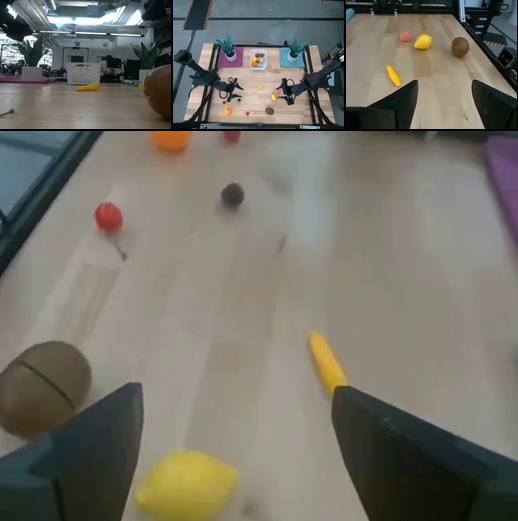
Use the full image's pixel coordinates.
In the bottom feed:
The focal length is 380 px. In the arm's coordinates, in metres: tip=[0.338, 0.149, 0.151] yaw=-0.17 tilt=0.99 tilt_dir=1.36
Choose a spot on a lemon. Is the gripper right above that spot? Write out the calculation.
Lemon: pixel (187, 487)
Where the gripper would land: (208, 508)
Offset right in the picture ~ -0.012 m
Offset up in the picture ~ 0.011 m
Picture right, in the arm's axes = (cos(yaw), sin(yaw)) = (cos(-0.17), sin(-0.17)) = (0.986, -0.169)
Picture up, in the arm's axes = (-sin(yaw), cos(yaw)) = (0.169, 0.986)
Move = offset right * picture right + offset up * picture up = -0.012 * (0.986, -0.169) + 0.011 * (0.169, 0.986) = (-0.010, 0.013) m
Goal = tip + move = (0.338, 0.149) + (-0.010, 0.013) = (0.328, 0.162) m
Length of the move = sqrt((-0.010)**2 + 0.013**2) = 0.016 m
Lined up (within 0.02 m)? 0.016 < 0.02, so yes
